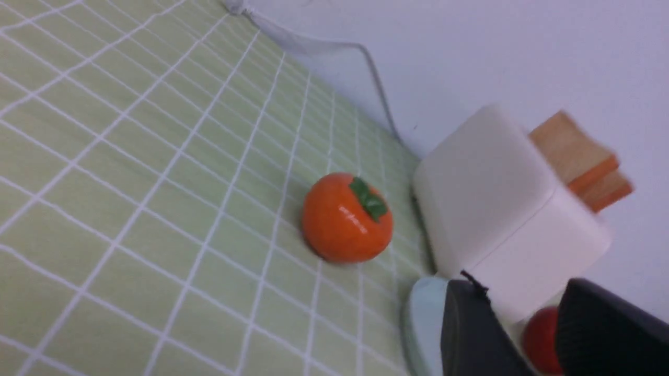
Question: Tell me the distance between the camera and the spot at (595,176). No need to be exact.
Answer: 50 cm

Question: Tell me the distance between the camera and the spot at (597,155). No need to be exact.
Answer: 50 cm

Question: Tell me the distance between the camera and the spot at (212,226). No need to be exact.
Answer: 33 cm

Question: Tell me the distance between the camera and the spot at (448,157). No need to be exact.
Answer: 62 cm

